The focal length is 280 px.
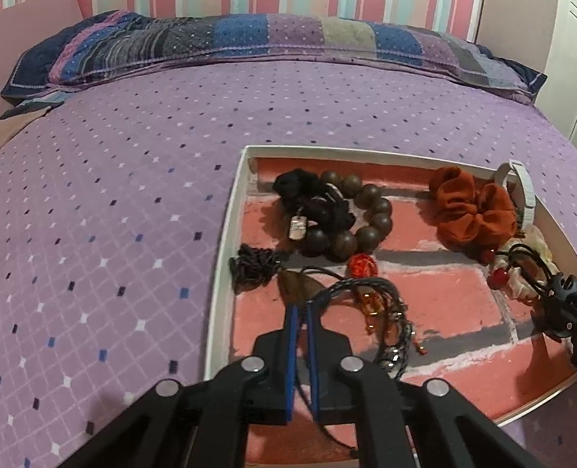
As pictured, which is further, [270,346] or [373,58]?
[373,58]

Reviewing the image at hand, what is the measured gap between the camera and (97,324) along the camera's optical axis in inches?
6.03

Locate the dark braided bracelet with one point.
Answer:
(398, 310)

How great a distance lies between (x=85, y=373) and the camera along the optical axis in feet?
0.418

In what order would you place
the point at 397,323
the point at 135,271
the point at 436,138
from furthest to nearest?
the point at 436,138, the point at 135,271, the point at 397,323

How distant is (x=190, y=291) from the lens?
0.177 meters

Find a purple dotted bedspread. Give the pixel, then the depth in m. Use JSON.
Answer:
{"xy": [96, 212], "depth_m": 0.232}

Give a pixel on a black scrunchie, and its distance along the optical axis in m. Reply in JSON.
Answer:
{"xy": [313, 198], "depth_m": 0.196}

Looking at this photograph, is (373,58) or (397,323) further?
(373,58)

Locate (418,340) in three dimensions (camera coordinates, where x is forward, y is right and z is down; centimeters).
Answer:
(15.4, 8.2, 6.8)

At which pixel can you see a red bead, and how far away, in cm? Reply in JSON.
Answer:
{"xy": [362, 267], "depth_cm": 18.0}

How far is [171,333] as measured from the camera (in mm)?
156

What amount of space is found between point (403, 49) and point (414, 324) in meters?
0.881

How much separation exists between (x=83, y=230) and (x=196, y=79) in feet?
1.634

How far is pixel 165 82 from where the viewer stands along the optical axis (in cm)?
56.6

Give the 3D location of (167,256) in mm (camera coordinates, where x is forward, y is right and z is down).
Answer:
(197, -93, 17)

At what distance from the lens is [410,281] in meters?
0.186

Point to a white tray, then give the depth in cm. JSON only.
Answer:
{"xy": [227, 230], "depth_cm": 16.9}

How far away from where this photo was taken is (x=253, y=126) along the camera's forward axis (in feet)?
1.140

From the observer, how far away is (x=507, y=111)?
595mm

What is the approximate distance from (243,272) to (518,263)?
0.223 metres

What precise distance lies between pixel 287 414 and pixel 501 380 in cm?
16.5

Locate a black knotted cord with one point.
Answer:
(254, 267)
